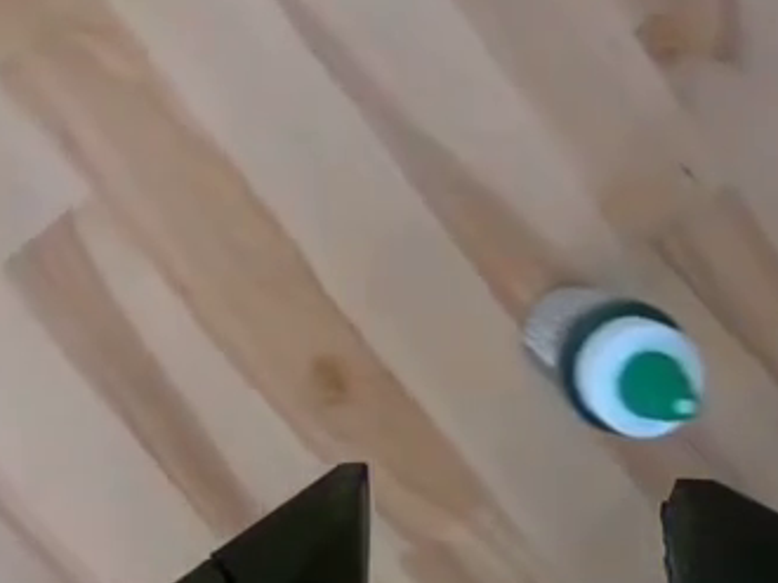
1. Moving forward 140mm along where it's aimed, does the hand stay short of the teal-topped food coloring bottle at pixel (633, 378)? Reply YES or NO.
NO
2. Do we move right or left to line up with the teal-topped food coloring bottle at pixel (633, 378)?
right
